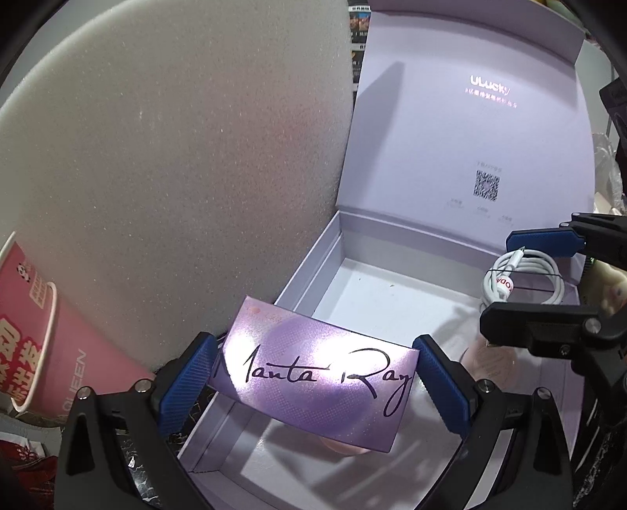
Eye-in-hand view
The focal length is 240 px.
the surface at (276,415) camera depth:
0.087 meters.
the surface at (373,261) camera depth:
0.212 meters.
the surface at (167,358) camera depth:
0.178 meters.
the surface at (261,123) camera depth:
0.122 meters.
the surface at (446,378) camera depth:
0.074 meters.
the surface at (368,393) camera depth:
0.090 meters.
